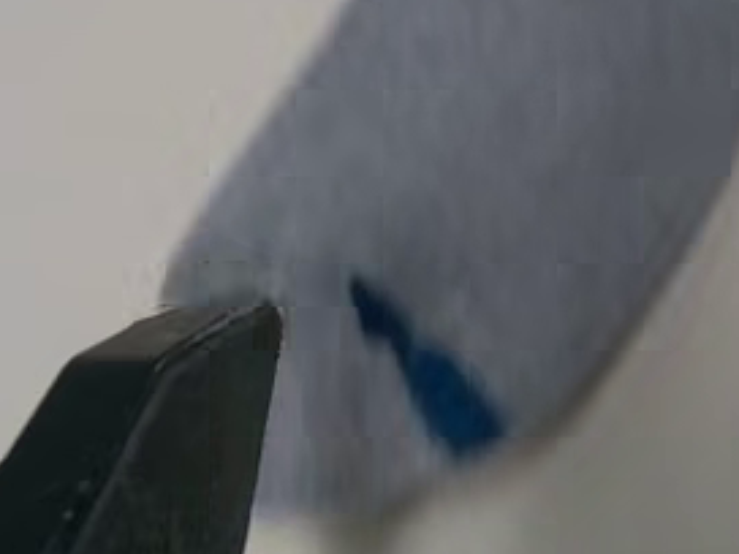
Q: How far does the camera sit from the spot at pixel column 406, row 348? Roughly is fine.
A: About 6 in.
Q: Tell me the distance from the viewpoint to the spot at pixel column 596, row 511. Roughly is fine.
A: About 5 in.
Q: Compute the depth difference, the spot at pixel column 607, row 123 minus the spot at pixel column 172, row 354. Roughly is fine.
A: About 3 in.
